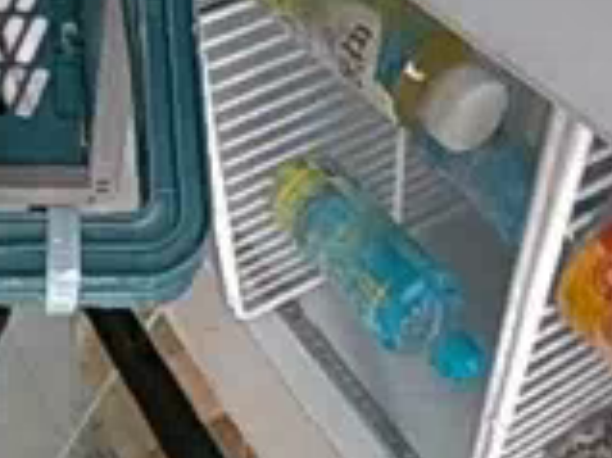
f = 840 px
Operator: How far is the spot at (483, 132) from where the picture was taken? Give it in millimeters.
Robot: around 432 millimeters
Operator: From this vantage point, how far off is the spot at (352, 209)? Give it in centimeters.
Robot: around 60.9 centimeters
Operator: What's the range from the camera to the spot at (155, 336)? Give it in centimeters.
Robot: around 79.4 centimeters
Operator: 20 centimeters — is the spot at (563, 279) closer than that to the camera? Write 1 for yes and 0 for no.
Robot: 0
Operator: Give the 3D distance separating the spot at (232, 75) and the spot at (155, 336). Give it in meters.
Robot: around 0.318 meters
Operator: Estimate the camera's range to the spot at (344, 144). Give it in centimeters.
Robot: around 68.4 centimeters
